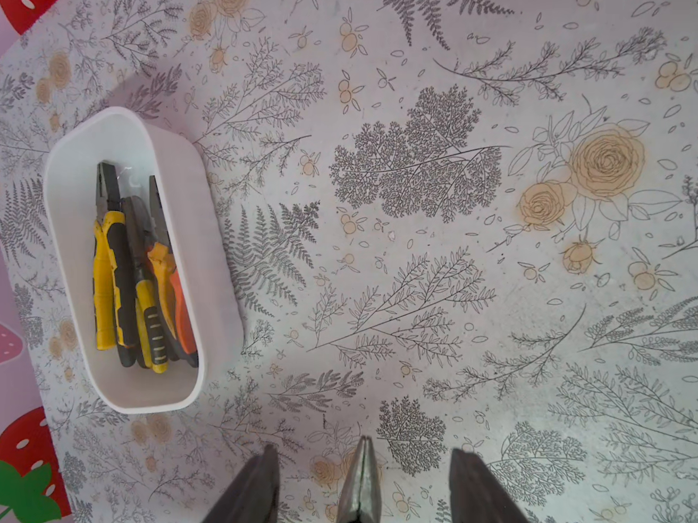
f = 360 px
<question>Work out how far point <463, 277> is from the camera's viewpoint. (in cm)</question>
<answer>Around 26.2 centimeters.</answer>
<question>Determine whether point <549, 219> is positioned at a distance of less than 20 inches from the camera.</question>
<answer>Yes.</answer>
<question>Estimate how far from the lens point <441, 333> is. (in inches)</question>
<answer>Around 10.7 inches.</answer>
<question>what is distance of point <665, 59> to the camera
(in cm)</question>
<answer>Around 20.3 centimeters.</answer>
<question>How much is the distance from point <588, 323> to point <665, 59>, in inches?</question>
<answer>Around 5.9 inches.</answer>
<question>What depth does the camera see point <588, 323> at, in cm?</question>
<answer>Around 23.0 centimeters.</answer>
